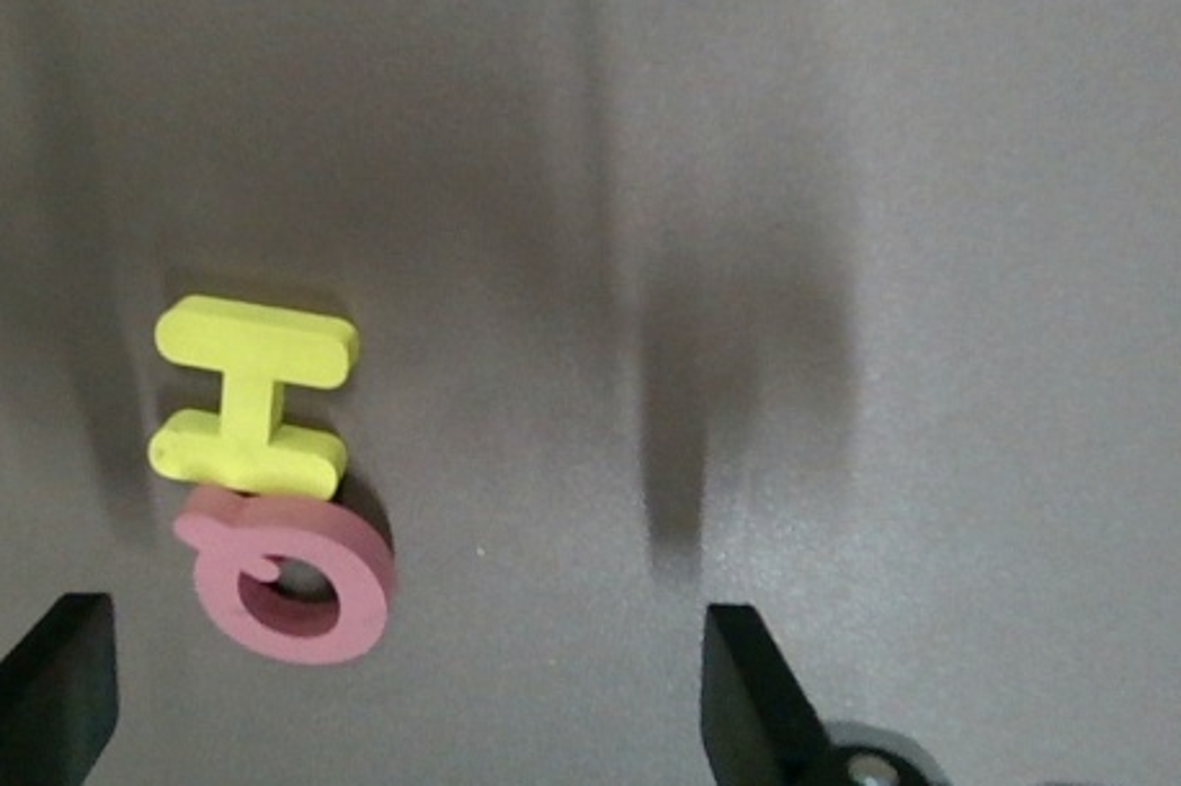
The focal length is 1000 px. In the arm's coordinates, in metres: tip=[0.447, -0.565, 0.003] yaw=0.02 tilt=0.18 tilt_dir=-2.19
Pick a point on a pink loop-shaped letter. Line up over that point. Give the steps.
Pink loop-shaped letter: pixel (287, 581)
Going straight down, the gripper lands at: (420, 620)
Error right in the picture: about -0.022 m
Error up in the picture: about 0.009 m
Picture right, in the arm's axes = (cos(yaw), sin(yaw)) = (cos(0.02), sin(0.02)) = (1.000, 0.020)
Picture up, in the arm's axes = (-sin(yaw), cos(yaw)) = (-0.020, 1.000)
Move = error right * picture right + error up * picture up = -0.022 * (1.000, 0.020) + 0.009 * (-0.020, 1.000) = (-0.022, 0.009) m
New position = tip + move = (0.447, -0.565) + (-0.022, 0.009) = (0.425, -0.556) m
Length of the move = sqrt((-0.022)^2 + 0.009^2) = 0.024 m
Lined up to begin with (within 0.02 m)? 0.024 >= 0.02, so no
